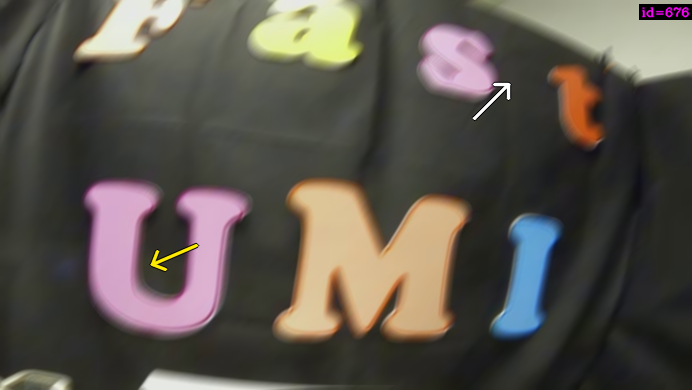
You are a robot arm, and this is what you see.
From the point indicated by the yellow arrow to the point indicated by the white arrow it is 0.878 m.
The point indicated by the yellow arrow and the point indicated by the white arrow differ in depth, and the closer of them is the point indicated by the yellow arrow.
